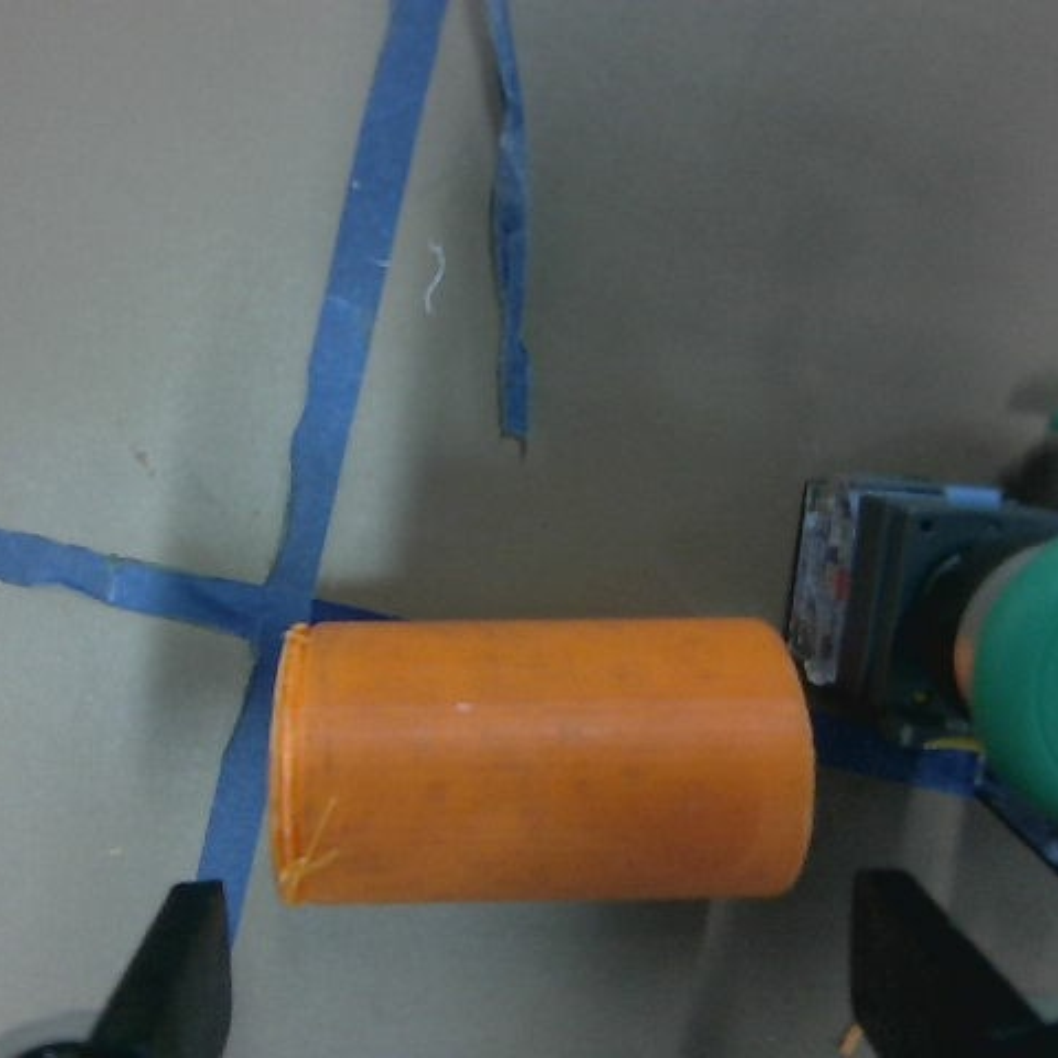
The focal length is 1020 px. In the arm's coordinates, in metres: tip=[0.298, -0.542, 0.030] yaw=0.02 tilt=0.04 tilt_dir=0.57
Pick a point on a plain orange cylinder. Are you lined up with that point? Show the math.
Plain orange cylinder: at (545, 763)
Going straight down, the gripper lands at: (530, 899)
Gap right in the picture: about 0.001 m
Gap up in the picture: about 0.024 m
Picture right, in the arm's axes = (cos(yaw), sin(yaw)) = (cos(0.02), sin(0.02)) = (1.000, 0.020)
Picture up, in the arm's axes = (-sin(yaw), cos(yaw)) = (-0.020, 1.000)
Move = gap right * picture right + gap up * picture up = 0.001 * (1.000, 0.020) + 0.024 * (-0.020, 1.000) = (0.001, 0.024) m
New position = tip + move = (0.298, -0.542) + (0.001, 0.024) = (0.299, -0.518) m
Length of the move = sqrt(0.001^2 + 0.024^2) = 0.024 m
Lined up (within 0.02 m)? 0.024 >= 0.02, so no
